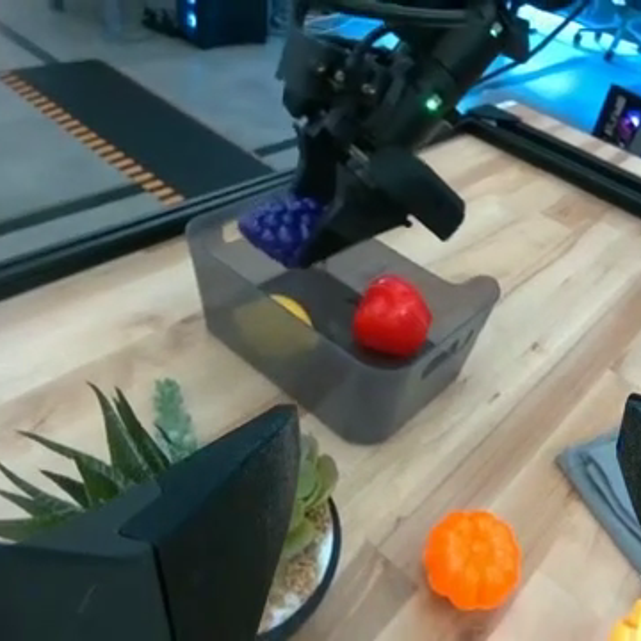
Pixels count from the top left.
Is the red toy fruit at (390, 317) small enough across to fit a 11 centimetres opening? yes
